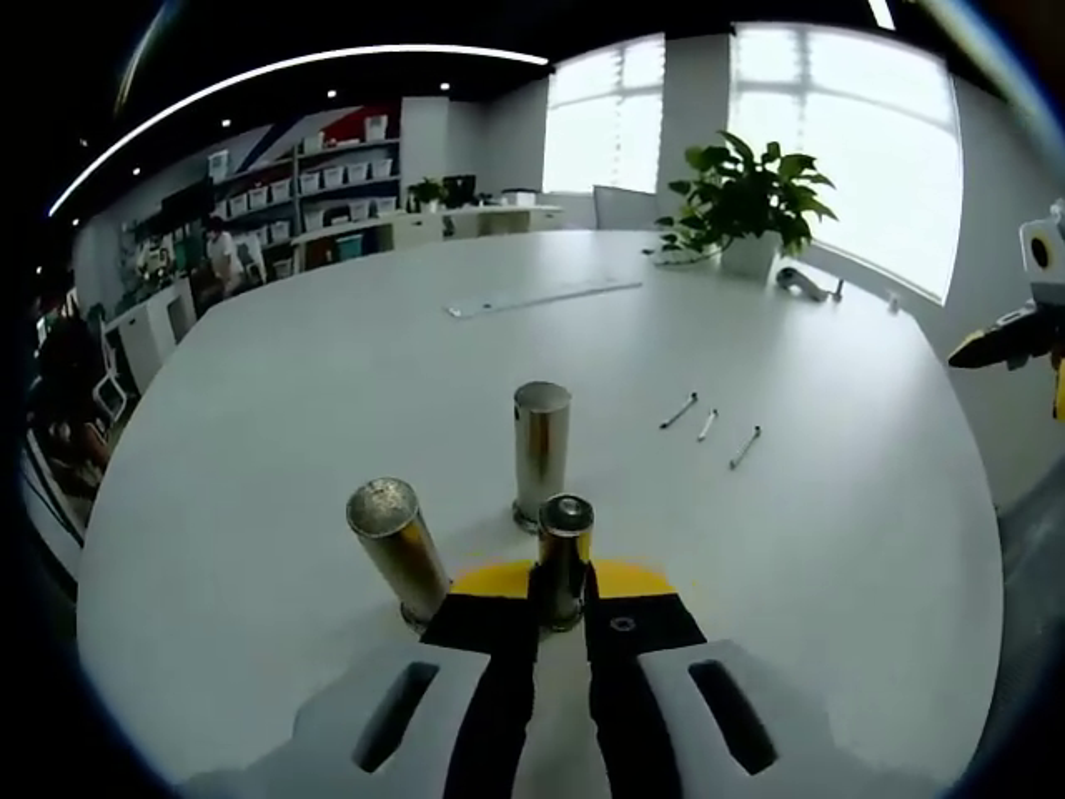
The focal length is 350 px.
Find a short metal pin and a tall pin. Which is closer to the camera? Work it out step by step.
Short metal pin: at (564, 538), depth: about 8.4 cm
Tall pin: at (543, 445), depth: about 12.2 cm
Compare the depths: 8.4 < 12.2
Closer: short metal pin
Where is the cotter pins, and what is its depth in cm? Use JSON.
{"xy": [709, 423], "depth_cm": 21.9}
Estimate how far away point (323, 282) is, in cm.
53.7
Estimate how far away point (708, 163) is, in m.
0.63
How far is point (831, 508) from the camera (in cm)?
15.6
